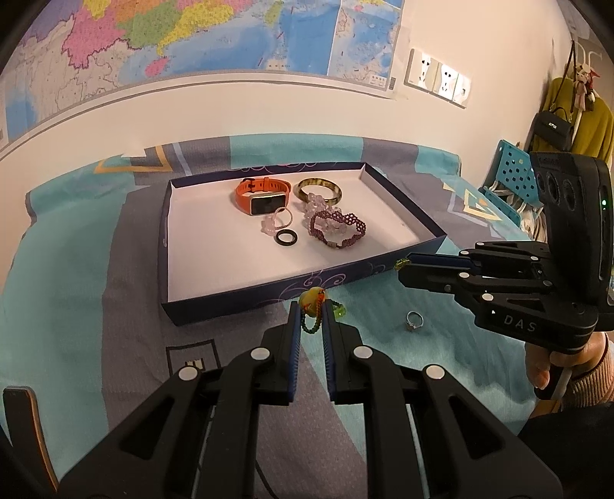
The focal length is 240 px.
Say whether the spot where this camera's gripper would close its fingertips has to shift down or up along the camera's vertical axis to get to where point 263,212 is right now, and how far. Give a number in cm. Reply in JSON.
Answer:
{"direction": "up", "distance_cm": 7.4}

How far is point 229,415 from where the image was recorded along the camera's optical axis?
0.163 feet

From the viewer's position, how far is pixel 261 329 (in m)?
0.171

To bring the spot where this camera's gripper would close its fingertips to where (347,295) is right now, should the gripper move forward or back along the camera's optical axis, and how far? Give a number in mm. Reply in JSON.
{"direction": "forward", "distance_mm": 76}

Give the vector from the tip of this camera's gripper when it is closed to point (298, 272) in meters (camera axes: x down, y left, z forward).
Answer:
(-0.012, 0.010, 0.086)

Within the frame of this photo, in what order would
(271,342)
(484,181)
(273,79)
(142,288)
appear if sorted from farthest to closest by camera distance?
(484,181) > (273,79) > (142,288) > (271,342)

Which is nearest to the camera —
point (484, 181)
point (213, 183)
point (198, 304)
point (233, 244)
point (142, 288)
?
point (198, 304)

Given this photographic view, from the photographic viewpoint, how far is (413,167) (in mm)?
511

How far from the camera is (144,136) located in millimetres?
273

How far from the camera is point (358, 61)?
31.7cm

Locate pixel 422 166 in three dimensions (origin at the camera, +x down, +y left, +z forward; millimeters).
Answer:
(-203, -283, 519)

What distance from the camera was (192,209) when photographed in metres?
0.257

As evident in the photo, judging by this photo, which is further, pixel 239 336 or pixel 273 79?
pixel 273 79

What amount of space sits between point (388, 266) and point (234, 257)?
0.493 feet

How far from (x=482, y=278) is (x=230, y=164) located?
1.202ft

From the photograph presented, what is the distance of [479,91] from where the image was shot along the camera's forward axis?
1.408 feet

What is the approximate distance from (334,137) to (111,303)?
42.1 centimetres

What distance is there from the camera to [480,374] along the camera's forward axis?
0.153m

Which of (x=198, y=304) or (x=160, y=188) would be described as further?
(x=160, y=188)

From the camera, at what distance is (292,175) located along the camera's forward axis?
32.1 cm

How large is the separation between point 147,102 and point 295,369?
38.9 centimetres

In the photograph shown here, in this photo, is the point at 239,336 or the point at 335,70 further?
the point at 335,70

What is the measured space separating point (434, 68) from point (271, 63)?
36.0 cm

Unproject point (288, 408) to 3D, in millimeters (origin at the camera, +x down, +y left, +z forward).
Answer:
(107, 14, 130)

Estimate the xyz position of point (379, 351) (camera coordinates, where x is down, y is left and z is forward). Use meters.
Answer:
(0.038, -0.026, 0.078)

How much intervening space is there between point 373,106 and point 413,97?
11.4cm

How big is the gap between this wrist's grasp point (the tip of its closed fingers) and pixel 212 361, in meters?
0.084
